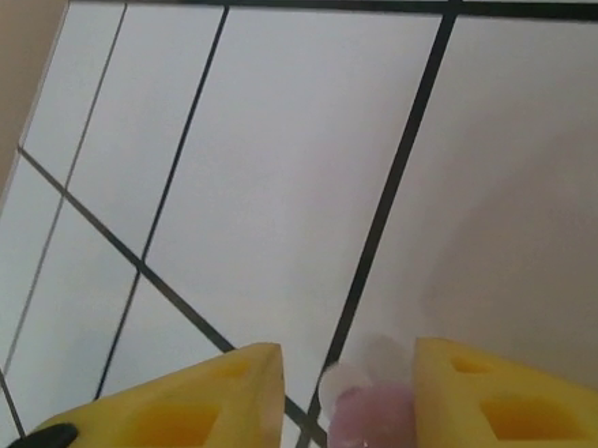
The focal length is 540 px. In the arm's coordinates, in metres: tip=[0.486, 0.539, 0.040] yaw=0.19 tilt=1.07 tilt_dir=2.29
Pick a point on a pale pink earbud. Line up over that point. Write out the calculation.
Pale pink earbud: pixel (372, 429)
Going straight down, the gripper lands at: (396, 370)
Gap right in the picture: about -0.003 m
Gap up in the picture: about -0.010 m
Picture right, in the arm's axes = (cos(yaw), sin(yaw)) = (cos(0.19), sin(0.19)) = (0.982, 0.189)
Picture up, in the arm's axes = (-sin(yaw), cos(yaw)) = (-0.189, 0.982)
Move = gap right * picture right + gap up * picture up = -0.003 * (0.982, 0.189) + (-0.010) * (-0.189, 0.982) = (-0.001, -0.010) m
Target = tip + move = (0.486, 0.539) + (-0.001, -0.010) = (0.485, 0.529) m
Length of the move = sqrt((-0.001)^2 + (-0.010)^2) = 0.010 m
Lined up already (within 0.02 m)? 0.010 < 0.02, so yes
